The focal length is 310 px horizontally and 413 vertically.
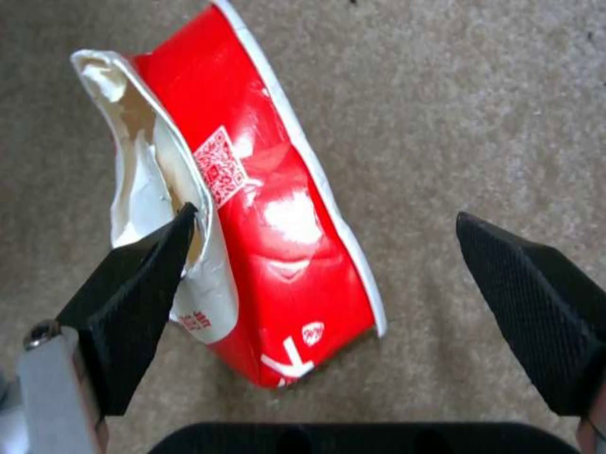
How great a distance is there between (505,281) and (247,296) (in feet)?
0.297

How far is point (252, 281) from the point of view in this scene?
0.126m

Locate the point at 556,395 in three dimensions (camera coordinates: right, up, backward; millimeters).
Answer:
(64, -31, -77)

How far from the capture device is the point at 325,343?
0.129 metres

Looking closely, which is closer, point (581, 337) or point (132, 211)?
point (581, 337)

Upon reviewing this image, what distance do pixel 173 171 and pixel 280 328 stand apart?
6.4cm

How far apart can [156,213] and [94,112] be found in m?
0.091

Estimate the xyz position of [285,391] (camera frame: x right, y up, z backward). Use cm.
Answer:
(-0.9, -6.1, -15.8)

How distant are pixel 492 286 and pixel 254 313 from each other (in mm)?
87

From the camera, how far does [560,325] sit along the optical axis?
0.074 m

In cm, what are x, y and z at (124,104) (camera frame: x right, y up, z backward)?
(-7.2, 3.9, -12.3)

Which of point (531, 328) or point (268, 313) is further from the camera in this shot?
point (268, 313)

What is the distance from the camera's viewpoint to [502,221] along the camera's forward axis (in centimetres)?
17.5

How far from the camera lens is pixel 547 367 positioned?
79 mm

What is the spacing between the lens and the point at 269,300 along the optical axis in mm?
126

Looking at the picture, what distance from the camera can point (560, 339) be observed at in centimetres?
7.5

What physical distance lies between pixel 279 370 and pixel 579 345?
3.82 inches

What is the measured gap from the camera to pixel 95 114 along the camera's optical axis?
0.181 m

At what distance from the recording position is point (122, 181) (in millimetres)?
134

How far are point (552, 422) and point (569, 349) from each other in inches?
4.62
